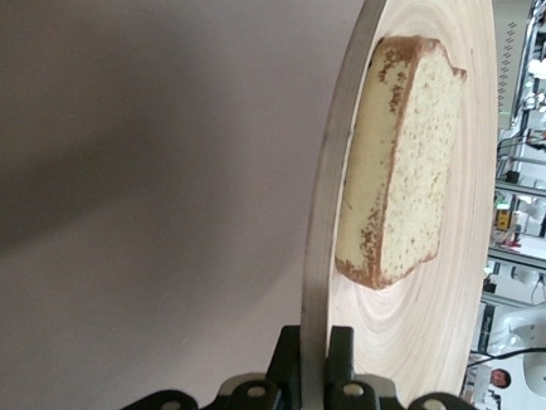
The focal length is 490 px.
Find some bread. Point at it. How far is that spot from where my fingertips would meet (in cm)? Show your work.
Where the fingertips would meet: pixel (315, 373), depth ≈ 16.4 cm
Bread: pixel (410, 105), depth ≈ 17.3 cm
Ahead = object depth − fingertip depth = 17.3 − 16.4 = 0.9 cm
Right of the fingertips ≈ 3.3 cm
Down from the fingertips ≈ -9.2 cm
Straight-line distance = √(ahead² + right² + down²) = √(0.9² + 3.3² + (-9.2)²) = 9.8 cm
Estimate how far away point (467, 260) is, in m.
0.331
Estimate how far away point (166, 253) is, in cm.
33.9
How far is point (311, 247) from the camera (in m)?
0.141
